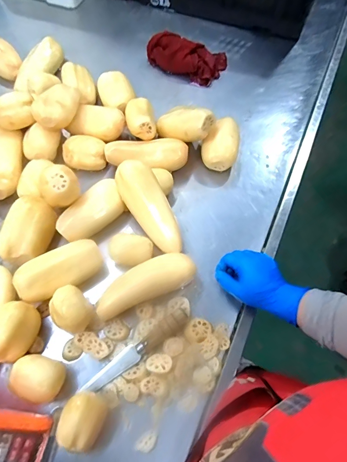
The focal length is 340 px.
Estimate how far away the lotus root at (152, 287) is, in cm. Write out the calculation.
Edges: (96, 308), (195, 265)
Actual size ≈ 19.0 cm
Apparent size = √((195 − 96)² + (308 − 265)²) = 108 px
Depth = focal length × actual size ÷ apparent size = 340 × 19.0 ÷ 108 = 59.8 cm
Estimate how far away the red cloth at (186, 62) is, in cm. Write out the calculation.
Edges: (149, 40), (225, 70)
Actual size ≈ 20.7 cm
Apparent size = √((225 − 149)² + (70 − 40)²) = 82 px
Depth = focal length × actual size ÷ apparent size = 340 × 20.7 ÷ 82 = 85.8 cm
